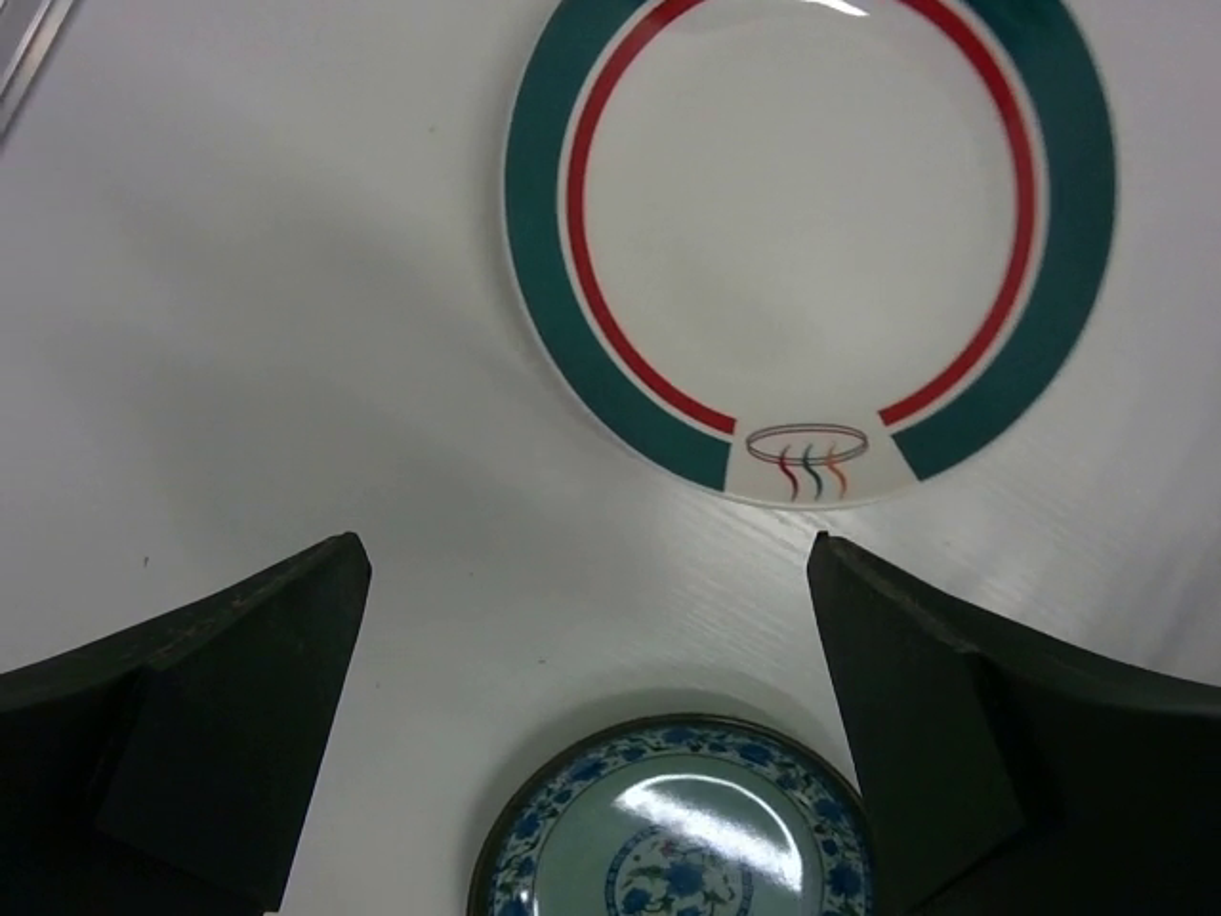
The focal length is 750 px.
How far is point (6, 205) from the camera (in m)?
0.24
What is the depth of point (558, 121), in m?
0.24
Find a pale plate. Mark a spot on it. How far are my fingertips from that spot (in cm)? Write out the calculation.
Where the fingertips would meet: pixel (583, 552), depth ~ 14.9 cm
Pale plate: pixel (807, 228), depth ~ 25.4 cm
Forward = object depth - fingertip depth = 25.4 - 14.9 = 10.5 cm
Right of the fingertips ~ 7.2 cm
Down from the fingertips ~ -9.7 cm
Total distance = sqrt(forward**2 + right**2 + down**2) = sqrt(10.5**2 + 7.2**2 + (-9.7)**2) = 16.0 cm
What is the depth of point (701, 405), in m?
0.26
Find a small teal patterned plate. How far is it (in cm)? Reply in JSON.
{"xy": [672, 815], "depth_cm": 26.6}
